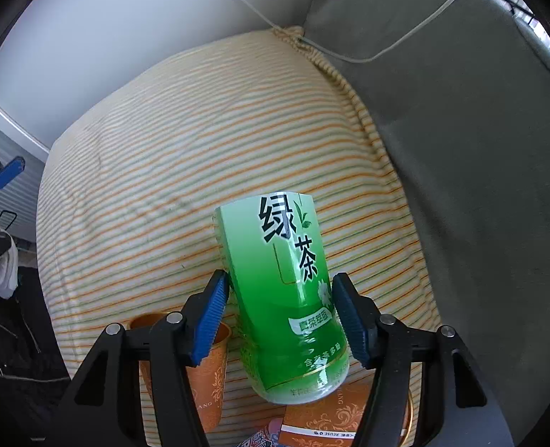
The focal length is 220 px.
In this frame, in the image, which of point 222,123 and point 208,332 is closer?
point 208,332

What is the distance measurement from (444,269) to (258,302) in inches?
7.11

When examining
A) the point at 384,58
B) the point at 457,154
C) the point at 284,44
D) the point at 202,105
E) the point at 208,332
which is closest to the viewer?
the point at 208,332

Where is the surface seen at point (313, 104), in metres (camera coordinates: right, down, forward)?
(0.040, -0.124, 0.201)

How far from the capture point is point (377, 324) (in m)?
0.07

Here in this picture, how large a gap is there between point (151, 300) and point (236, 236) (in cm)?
12.6

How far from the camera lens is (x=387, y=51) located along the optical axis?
0.449 ft

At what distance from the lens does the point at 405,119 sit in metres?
0.16

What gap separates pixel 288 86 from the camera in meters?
0.21

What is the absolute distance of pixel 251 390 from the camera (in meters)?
0.14

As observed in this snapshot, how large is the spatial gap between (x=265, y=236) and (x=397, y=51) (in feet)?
0.64

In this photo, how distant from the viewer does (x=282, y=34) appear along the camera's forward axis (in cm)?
23.8

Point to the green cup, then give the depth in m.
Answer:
[284,301], 0.092 m

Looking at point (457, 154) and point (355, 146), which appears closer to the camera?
point (457, 154)

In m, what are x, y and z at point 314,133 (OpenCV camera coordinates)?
(0.037, -0.085, 0.192)

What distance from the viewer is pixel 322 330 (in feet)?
0.31

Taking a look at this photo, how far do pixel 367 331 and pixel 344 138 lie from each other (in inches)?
6.89

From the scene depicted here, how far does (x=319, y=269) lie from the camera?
101 mm
